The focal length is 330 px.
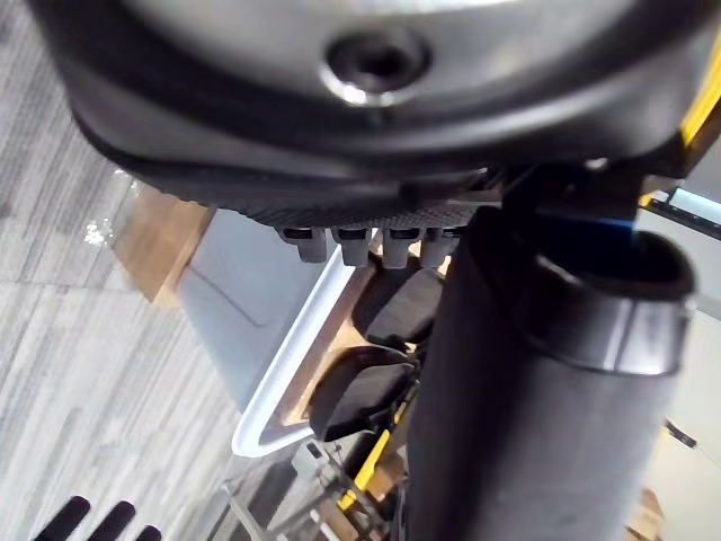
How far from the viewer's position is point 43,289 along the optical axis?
26.17 inches

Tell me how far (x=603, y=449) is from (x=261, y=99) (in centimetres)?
6.4

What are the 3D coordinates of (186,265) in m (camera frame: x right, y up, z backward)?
(-0.351, 0.043, -0.623)

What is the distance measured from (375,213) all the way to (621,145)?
44 mm

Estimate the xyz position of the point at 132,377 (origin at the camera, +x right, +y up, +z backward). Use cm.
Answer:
(-68.5, -24.9, -94.6)

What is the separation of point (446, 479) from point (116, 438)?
133.5cm

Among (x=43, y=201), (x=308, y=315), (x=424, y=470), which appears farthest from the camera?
(x=43, y=201)

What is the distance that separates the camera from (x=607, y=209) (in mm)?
48

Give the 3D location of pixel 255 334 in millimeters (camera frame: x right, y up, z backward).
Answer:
(-164, -62, -458)

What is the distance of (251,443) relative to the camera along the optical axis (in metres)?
0.442

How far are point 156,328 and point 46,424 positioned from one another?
33.4 centimetres

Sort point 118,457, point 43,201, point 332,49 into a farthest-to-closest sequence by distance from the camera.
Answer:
point 118,457, point 43,201, point 332,49

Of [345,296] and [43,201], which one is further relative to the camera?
[43,201]

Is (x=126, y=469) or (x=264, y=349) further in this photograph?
(x=126, y=469)

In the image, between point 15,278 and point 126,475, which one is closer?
point 15,278

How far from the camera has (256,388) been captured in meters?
0.429

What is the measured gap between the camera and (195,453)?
140.6 centimetres

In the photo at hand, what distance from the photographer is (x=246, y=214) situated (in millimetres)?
81

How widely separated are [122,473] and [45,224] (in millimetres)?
944

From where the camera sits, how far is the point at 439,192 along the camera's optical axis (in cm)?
6.1

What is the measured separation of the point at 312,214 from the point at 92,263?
0.860m

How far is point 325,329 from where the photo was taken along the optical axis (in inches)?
17.10

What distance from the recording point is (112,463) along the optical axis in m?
1.068
